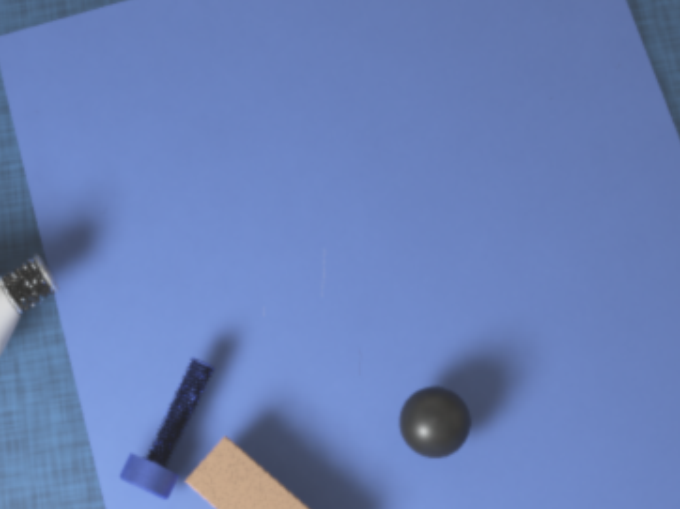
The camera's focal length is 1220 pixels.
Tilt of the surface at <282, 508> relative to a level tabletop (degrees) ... 0
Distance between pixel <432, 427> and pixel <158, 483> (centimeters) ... 15.3
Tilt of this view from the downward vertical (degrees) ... 15
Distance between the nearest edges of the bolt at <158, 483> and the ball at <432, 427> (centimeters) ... 10.8
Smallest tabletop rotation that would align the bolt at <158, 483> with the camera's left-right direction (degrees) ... 66
